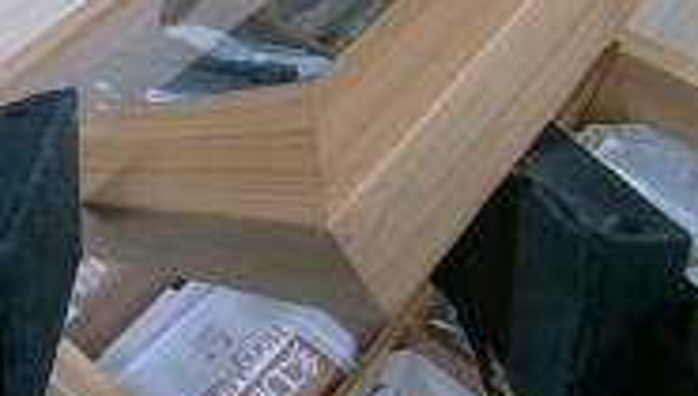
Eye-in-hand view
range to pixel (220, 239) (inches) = 3.7
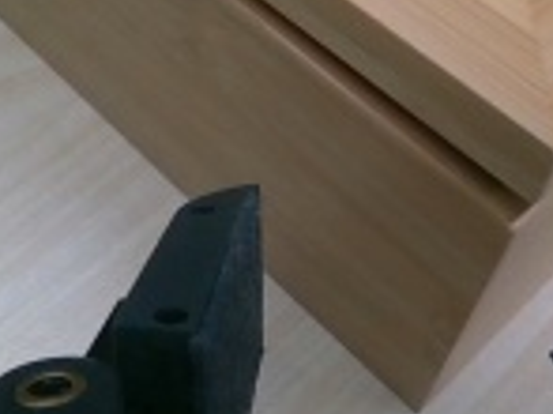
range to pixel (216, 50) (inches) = 5.7
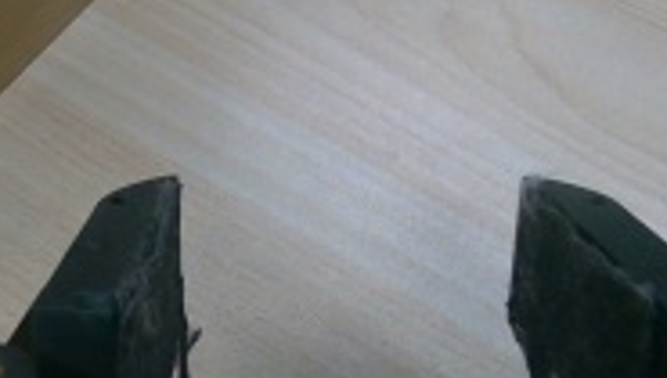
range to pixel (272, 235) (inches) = 5.4
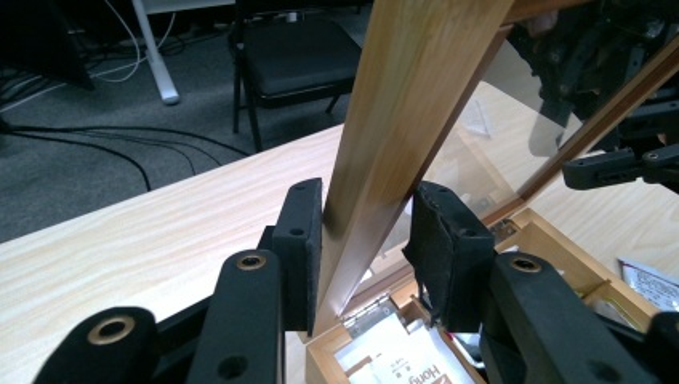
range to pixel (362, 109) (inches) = 3.0
